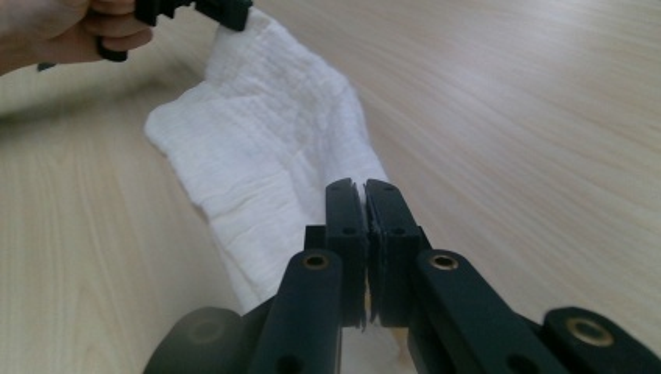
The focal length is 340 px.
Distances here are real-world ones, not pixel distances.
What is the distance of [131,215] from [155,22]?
14.5cm

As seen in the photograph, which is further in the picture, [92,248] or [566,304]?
[92,248]

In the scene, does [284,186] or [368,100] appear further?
[368,100]

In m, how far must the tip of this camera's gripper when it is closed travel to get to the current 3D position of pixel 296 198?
0.109

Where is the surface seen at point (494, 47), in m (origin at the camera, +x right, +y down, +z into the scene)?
(0.150, -0.126, 0.306)

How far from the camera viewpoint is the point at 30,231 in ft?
0.802

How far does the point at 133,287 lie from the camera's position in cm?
20.1

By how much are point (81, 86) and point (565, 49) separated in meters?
0.491

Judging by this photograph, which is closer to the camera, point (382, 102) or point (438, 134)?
point (438, 134)

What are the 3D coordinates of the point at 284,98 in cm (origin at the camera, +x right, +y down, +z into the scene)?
(-3.4, -6.6, 25.3)

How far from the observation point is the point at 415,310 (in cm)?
7.4

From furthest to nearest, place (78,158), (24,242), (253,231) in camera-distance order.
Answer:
(78,158) > (24,242) > (253,231)

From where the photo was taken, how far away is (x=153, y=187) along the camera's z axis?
10.00 inches

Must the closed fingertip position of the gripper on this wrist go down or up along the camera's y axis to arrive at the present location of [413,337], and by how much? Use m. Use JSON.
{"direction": "down", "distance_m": 0.027}

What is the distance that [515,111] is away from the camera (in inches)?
9.80

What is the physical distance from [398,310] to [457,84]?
0.248 m

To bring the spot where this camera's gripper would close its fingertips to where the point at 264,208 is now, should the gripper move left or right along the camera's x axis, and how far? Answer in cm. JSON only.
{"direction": "left", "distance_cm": 5.1}

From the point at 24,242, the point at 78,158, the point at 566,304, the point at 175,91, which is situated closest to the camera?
the point at 566,304

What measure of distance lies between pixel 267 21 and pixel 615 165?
0.256 m

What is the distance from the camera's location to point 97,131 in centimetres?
31.5

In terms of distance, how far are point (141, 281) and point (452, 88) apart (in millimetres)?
266

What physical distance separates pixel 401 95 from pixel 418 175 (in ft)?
0.288

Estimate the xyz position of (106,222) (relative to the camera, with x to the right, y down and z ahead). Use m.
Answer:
(-0.158, 0.025, 0.239)

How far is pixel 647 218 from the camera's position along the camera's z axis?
0.182 meters

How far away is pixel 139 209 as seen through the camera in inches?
9.52

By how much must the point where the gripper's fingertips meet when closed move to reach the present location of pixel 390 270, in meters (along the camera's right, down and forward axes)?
(0.005, 0.012, -0.036)

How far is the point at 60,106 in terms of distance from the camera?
357 mm
